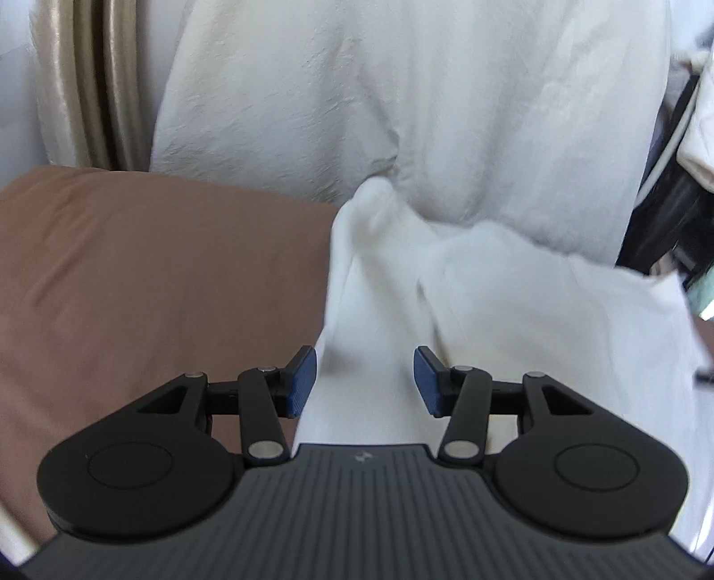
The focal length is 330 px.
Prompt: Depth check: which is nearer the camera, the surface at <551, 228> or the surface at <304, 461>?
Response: the surface at <304, 461>

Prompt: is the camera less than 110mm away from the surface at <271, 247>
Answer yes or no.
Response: no

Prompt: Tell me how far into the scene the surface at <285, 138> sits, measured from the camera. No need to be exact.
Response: 442mm

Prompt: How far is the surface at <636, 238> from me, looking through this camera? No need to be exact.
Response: 584mm

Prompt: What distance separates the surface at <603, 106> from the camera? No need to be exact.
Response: 340mm

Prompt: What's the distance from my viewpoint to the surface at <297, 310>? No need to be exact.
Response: 201mm

